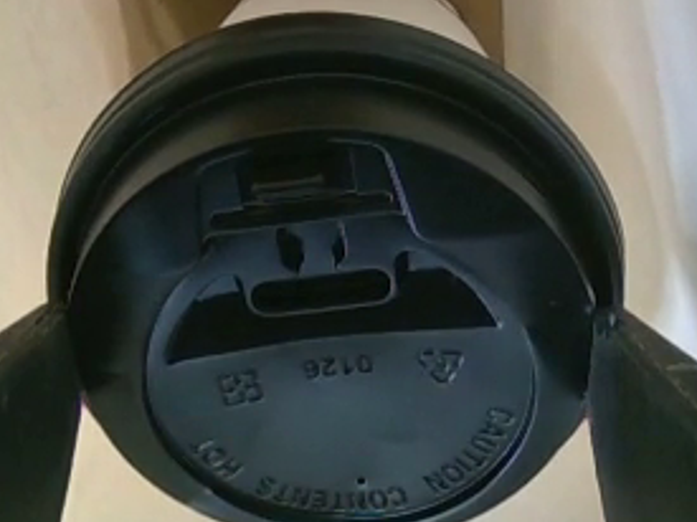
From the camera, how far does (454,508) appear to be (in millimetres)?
152

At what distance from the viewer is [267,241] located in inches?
5.17

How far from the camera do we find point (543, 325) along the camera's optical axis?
137 millimetres

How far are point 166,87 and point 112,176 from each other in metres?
0.014

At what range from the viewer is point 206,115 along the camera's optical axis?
5.14 inches

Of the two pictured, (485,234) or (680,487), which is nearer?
(680,487)

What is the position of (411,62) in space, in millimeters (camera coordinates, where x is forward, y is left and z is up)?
(131, -9, 27)

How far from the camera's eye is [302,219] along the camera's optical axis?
130mm

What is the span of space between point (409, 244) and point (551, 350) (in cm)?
2.7

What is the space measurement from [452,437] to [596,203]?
0.130 ft

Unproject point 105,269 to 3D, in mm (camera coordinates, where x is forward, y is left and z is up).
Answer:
(134, 32, -1)

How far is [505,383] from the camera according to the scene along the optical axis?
5.56 inches

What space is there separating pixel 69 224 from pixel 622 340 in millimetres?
77

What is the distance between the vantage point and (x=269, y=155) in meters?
0.126

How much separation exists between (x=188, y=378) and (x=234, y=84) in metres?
0.041

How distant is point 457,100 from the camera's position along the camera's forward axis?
0.133 metres

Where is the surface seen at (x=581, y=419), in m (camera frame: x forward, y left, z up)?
(0.147, -0.035, -0.023)

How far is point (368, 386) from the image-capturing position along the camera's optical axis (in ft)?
0.465
